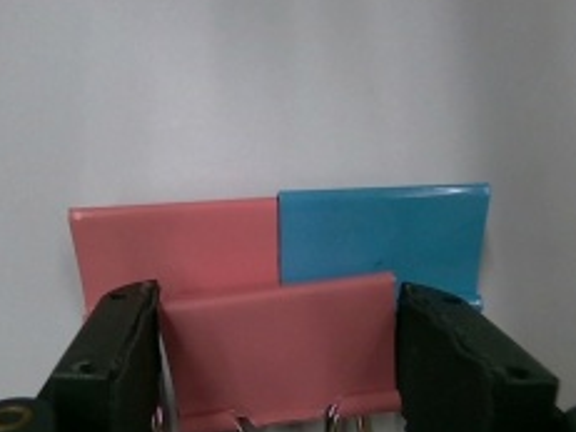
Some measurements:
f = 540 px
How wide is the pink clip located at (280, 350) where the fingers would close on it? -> ~2.2 centimeters.
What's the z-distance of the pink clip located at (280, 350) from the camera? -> ~8.6 centimeters.
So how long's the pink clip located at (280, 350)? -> ~3.6 centimeters.
